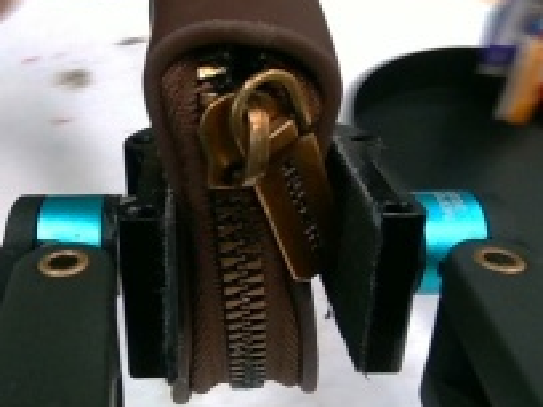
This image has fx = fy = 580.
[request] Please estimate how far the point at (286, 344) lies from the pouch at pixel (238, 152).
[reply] 3.7 centimetres
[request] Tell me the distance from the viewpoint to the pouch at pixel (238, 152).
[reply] 8.8 centimetres
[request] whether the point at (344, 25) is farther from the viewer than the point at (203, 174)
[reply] yes
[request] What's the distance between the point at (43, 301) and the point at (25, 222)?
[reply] 2.6 centimetres
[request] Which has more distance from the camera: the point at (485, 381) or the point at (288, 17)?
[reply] the point at (288, 17)
